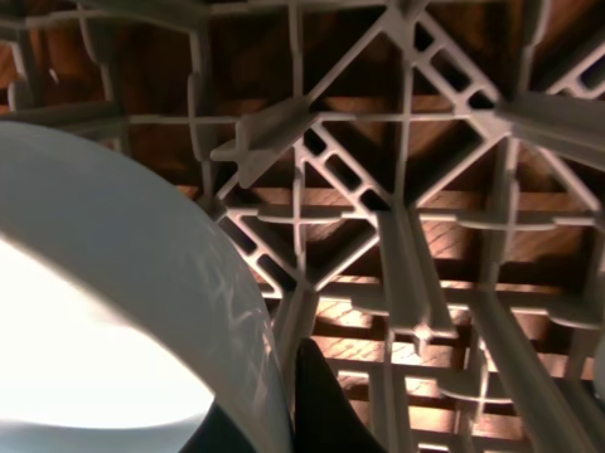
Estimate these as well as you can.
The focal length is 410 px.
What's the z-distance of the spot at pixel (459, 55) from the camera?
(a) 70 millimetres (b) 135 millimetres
b
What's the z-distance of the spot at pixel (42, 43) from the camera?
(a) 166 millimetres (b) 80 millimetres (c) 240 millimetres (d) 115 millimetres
a
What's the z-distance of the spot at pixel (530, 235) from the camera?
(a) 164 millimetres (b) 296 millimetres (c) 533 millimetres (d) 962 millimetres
a
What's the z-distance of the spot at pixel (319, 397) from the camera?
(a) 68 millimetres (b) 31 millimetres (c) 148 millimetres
a
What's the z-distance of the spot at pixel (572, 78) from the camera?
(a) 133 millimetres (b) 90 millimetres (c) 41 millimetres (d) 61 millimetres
a
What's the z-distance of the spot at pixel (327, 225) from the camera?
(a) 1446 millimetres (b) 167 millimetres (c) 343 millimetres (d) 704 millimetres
b
